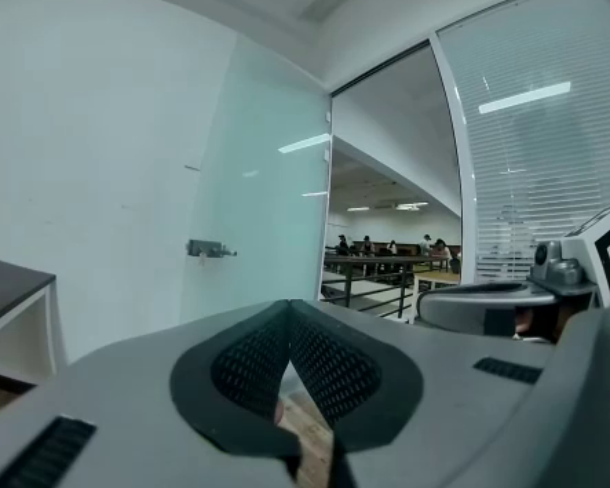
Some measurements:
distance from camera to pixel x=134, y=59? Round it.
Somewhere near 27 inches.
the camera and pixel x=328, y=35 more than 40 inches apart?
yes
Pixel x=413, y=206 vs pixel x=433, y=40: is the first one farther from the camera?
yes
How much more distant from the viewpoint is pixel x=354, y=39 than pixel x=110, y=286? Round it.
My estimate is 22 inches.
